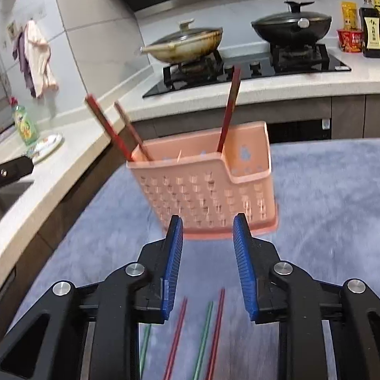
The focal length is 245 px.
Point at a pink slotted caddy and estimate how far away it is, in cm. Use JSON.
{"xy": [206, 189], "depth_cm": 30.7}
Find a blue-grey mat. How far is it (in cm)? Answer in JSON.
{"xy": [343, 196], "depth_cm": 35.0}
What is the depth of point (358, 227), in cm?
29.5
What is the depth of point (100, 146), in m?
0.667
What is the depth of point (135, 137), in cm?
35.2
